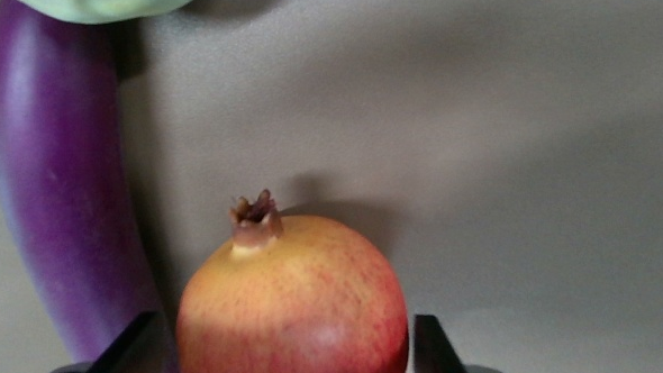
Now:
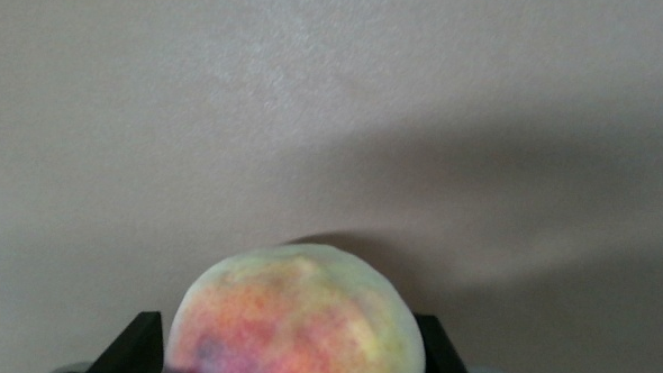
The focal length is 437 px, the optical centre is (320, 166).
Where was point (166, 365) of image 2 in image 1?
moved
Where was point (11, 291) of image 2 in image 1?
out of view
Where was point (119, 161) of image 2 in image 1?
out of view
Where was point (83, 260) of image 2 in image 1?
out of view
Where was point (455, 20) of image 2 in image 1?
out of view
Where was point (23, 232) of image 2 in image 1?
out of view
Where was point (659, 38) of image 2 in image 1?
out of view
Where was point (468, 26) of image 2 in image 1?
out of view
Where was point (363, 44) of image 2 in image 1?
out of view
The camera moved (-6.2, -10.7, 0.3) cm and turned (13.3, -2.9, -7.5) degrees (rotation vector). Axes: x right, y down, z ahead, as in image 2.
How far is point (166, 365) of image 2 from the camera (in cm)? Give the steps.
In image 1: it moved, so can't triangulate
Depth by eye ≈ 11.9 cm
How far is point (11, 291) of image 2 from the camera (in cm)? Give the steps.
In image 1: out of view, so can't triangulate
Depth by eye ≈ 19.0 cm
